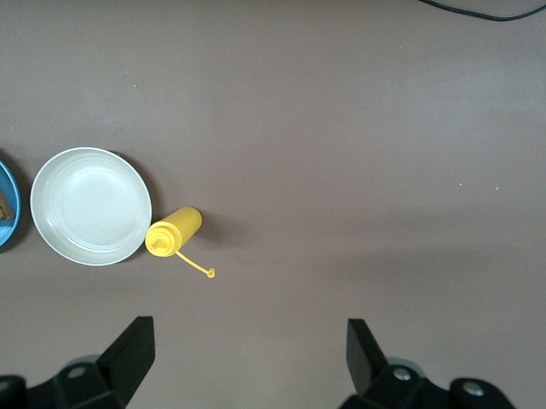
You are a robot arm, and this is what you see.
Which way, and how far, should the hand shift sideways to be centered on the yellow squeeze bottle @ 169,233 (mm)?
122 mm to the left
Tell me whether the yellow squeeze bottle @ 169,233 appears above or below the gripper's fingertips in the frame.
above
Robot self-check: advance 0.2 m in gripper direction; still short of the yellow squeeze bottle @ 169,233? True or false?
true
